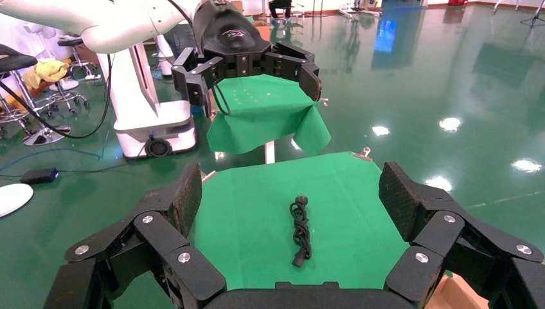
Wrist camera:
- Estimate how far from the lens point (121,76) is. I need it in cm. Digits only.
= 69.4
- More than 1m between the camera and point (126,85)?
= no
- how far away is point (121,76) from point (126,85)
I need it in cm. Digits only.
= 2.4
